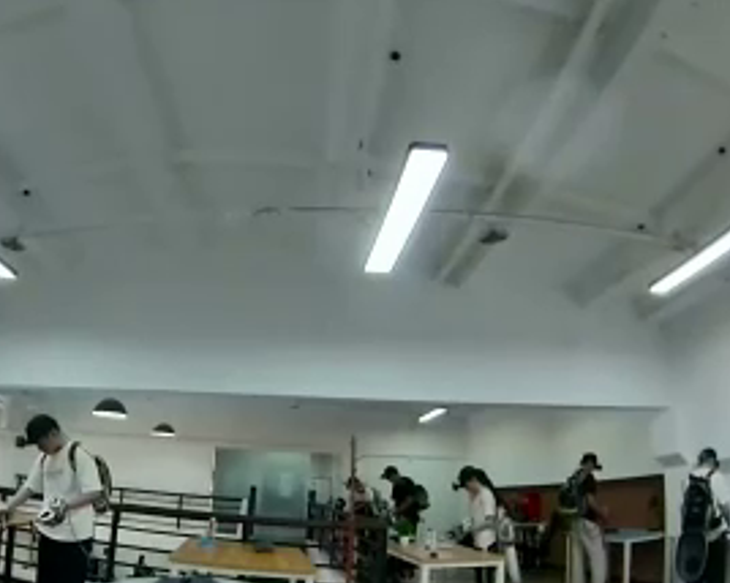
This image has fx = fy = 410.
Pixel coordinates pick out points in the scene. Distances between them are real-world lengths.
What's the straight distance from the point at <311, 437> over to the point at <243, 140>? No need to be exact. Somewhere around 3.8 meters.
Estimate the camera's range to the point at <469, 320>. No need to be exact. Estimated at 4.6 meters.
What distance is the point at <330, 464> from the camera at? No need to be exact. Somewhere near 5.0 meters.
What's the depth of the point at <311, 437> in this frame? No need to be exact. Roughly 5.2 meters.
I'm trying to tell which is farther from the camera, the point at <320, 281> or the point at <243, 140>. The point at <320, 281> is farther.
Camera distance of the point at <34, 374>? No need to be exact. About 3.2 meters from the camera.
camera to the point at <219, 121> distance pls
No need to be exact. 2.7 meters from the camera.
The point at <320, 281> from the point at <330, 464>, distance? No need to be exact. ~2.4 meters
